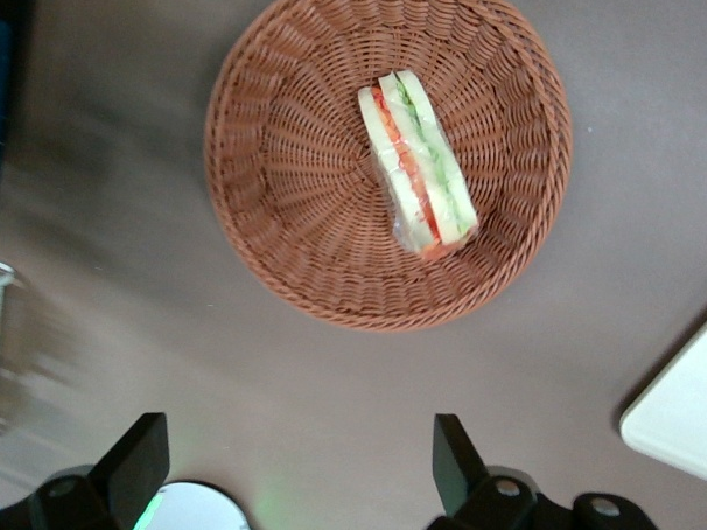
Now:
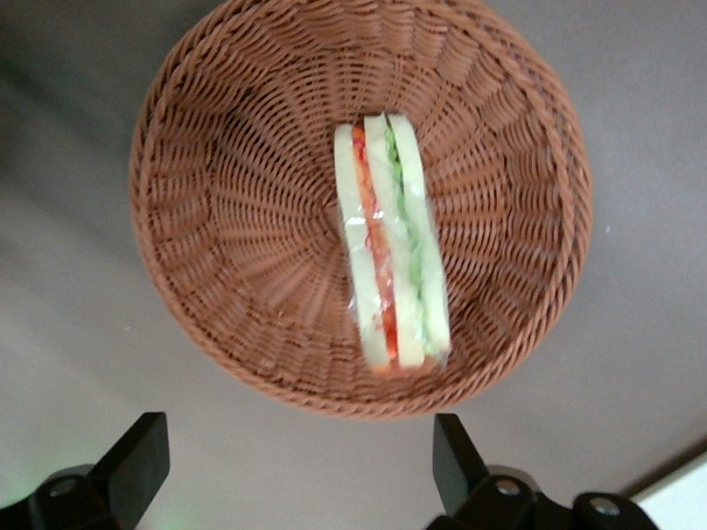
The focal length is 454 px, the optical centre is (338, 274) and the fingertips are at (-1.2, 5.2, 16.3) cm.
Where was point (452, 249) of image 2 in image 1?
[466, 171]
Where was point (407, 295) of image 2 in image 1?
[438, 192]
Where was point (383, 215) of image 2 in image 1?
[408, 143]
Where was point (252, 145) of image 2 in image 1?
[294, 122]
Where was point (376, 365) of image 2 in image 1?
[425, 247]
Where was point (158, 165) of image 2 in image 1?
[225, 150]
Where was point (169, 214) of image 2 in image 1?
[238, 190]
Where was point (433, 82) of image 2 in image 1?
[425, 41]
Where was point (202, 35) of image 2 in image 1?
[248, 41]
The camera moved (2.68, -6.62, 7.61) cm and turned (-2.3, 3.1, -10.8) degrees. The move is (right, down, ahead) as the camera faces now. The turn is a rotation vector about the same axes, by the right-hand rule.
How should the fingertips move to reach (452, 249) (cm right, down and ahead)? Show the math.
Match in image 1: (466, 171)
Lens distortion: small
Without the rotation = (466, 171) rotated by (2.3, -3.1, 10.8) degrees = (460, 177)
Parallax in y = 177 − 249 = -72 px
Pixels from centre = 177 − 274 = -97 px
Depth = (focal length × move down − pixels from centre × move ahead) ÷ parallax = (454 × (-6.62) − (-97) × 7.61) ÷ (-72) = (-3005.48 − (-738.17)) ÷ (-72) = -2267.31 ÷ (-72) = 31.5 cm
Right of the camera = (x − centre x) × depth ÷ focal length = (452 − 338) × 31.5 ÷ 454 = 7.9 cm
Down from the camera = (y − centre y) × depth ÷ focal length = (249 − 274) × 31.5 ÷ 454 = -1.7 cm
From the fingertips = (right, down, depth) − fingertips = (7.9, -1.7, 31.5) − (-1.2, 5.2, 16.3) = (9.1, -6.9, 15.2) cm
Between the fingers? no
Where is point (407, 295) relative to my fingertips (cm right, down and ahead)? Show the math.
Match in image 1: (438, 192)
Lens distortion: small
Without the rotation = (438, 192) rotated by (2.3, -3.1, 10.8) degrees = (428, 192)
Parallax in y = 192 − 295 = -103 px
Pixels from centre = 192 − 274 = -82 px
Depth = (focal length × move down − pixels from centre × move ahead) ÷ parallax = (454 × (-6.62) − (-82) × 7.61) ÷ (-103) = (-3005.48 − (-624.02)) ÷ (-103) = -2381.46 ÷ (-103) = 23.1 cm
Right of the camera = (x − centre x) × depth ÷ focal length = (407 − 338) × 23.1 ÷ 454 = 3.5 cm
Down from the camera = (y − centre y) × depth ÷ focal length = (295 − 274) × 23.1 ÷ 454 = 1.1 cm
From the fingertips = (right, down, depth) − fingertips = (3.5, 1.1, 23.1) − (-1.2, 5.2, 16.3) = (4.7, -4.1, 6.8) cm
Between the fingers? no
